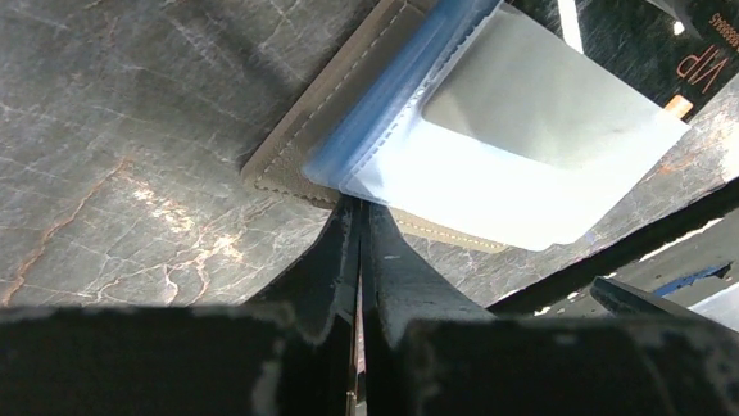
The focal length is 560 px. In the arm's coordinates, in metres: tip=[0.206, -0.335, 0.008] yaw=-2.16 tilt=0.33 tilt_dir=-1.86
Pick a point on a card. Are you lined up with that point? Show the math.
Card: pixel (637, 5)
Where the gripper would land: (357, 195)
Offset right in the picture ≈ 0.058 m
Offset up in the picture ≈ 0.056 m
Picture right, in the arm's axes = (cos(yaw), sin(yaw)) = (cos(-2.16), sin(-2.16)) = (-0.556, -0.831)
Picture up, in the arm's axes = (-sin(yaw), cos(yaw)) = (0.831, -0.556)
Move = offset right × picture right + offset up × picture up = 0.058 × (-0.556, -0.831) + 0.056 × (0.831, -0.556) = (0.014, -0.079) m
New position = tip + move = (0.206, -0.335) + (0.014, -0.079) = (0.220, -0.414) m
Length of the move = √(0.014² + (-0.079)²) = 0.080 m
Lined up (within 0.02 m)? 0.080 ≥ 0.02, so no
